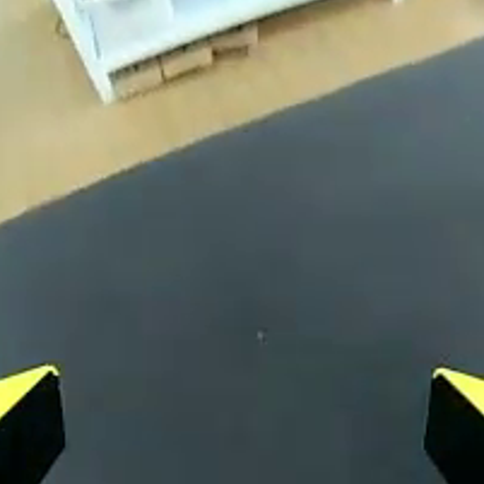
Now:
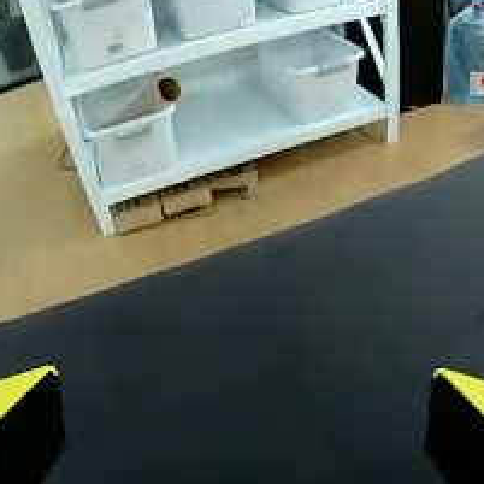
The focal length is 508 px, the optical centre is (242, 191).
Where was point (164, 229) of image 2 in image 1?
[166, 93]
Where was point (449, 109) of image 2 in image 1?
out of view
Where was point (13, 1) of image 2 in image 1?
out of view
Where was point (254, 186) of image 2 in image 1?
[256, 45]
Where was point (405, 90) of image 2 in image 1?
out of view
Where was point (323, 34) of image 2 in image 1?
out of view
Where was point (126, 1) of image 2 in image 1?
out of view
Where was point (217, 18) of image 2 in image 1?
out of view
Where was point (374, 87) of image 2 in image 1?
out of view
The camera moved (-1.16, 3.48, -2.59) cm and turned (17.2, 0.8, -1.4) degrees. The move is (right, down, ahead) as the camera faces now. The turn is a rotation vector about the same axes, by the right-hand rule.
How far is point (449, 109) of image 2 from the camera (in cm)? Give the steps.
In image 1: out of view, so can't triangulate
Depth: about 203.2 cm
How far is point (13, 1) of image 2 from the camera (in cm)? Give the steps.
In image 1: out of view, so can't triangulate
Depth: about 258.1 cm
